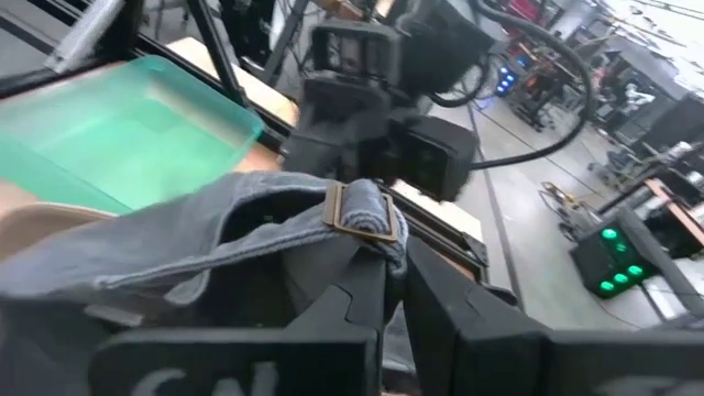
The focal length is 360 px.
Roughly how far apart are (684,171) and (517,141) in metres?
1.654

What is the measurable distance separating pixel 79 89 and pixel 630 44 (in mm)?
5832

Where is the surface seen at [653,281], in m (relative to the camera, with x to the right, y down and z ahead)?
(2.364, 0.675, 2.757)

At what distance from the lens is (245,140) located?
56.8 centimetres

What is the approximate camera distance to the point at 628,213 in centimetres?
300.1

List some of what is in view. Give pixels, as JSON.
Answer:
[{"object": "cap", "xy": [166, 248]}]

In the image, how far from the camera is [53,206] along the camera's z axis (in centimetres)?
29.7

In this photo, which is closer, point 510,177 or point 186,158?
point 186,158

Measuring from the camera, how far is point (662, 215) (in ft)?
9.287

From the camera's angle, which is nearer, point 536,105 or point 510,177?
point 510,177

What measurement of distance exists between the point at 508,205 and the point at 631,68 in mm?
2984

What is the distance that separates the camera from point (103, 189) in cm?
40.1

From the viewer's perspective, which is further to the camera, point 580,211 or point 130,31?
point 580,211

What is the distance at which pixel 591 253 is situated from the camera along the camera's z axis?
9.920 ft

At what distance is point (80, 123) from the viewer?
0.444 meters

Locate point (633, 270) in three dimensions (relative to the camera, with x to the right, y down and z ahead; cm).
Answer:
(216.2, 57.8, 270.9)

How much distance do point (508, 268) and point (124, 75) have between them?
2.527 m

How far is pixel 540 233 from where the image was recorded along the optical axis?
3.127 metres
